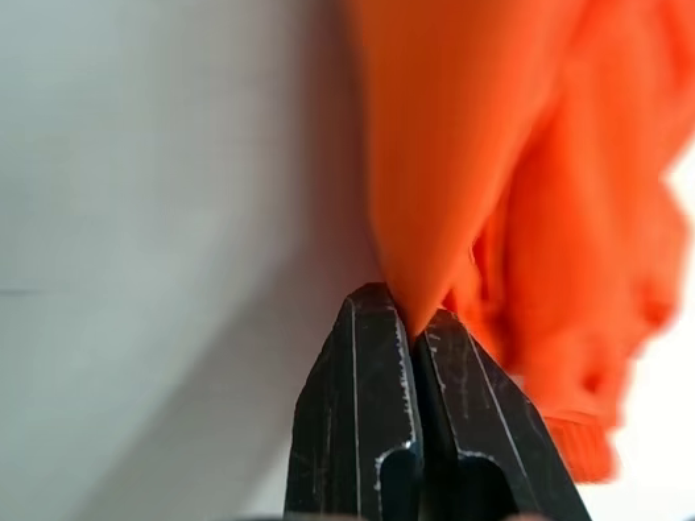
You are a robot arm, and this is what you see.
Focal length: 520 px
[request] Where along the depth axis is the spot at (251, 226), counting from the camera?
Options: 136 mm | 91 mm
[reply] 91 mm
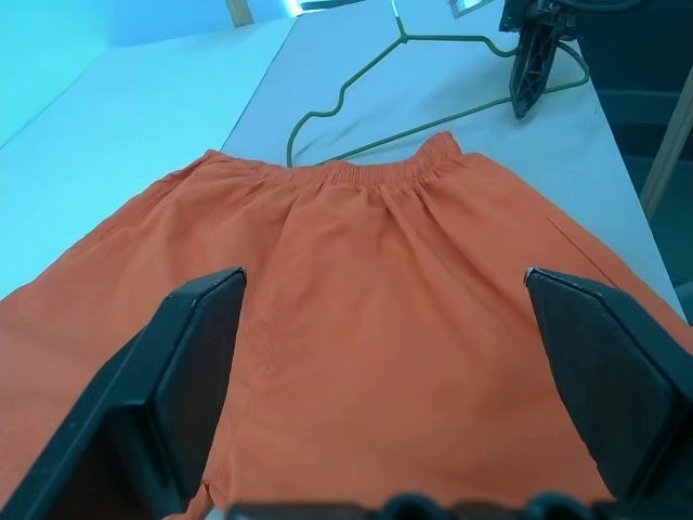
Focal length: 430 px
[request] Where along the depth axis is the spot at (248, 192), counting from the camera?
Options: 197 mm | 773 mm | 390 mm
[reply] 390 mm
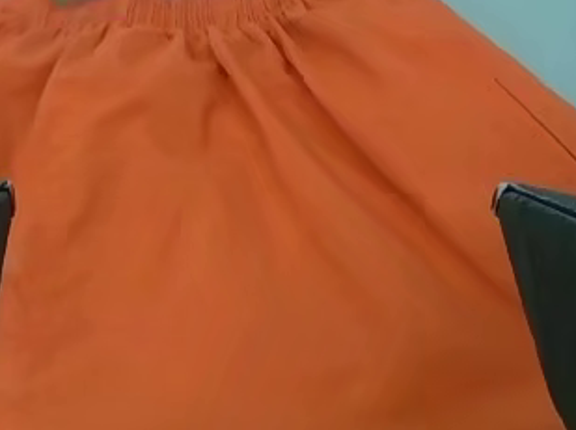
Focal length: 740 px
[request] Where along the depth axis is the spot at (422, 36), counting from the camera?
Options: 556 mm | 304 mm
[reply] 304 mm
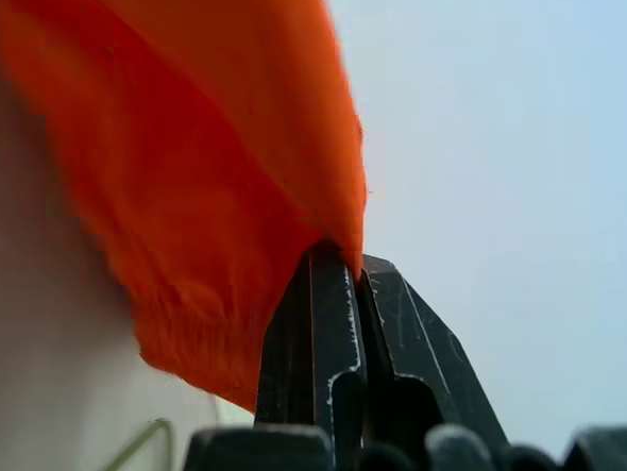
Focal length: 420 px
[request] Where along the depth axis is the spot at (304, 339), counting from the camera?
Options: 63 mm | 32 mm
[reply] 63 mm
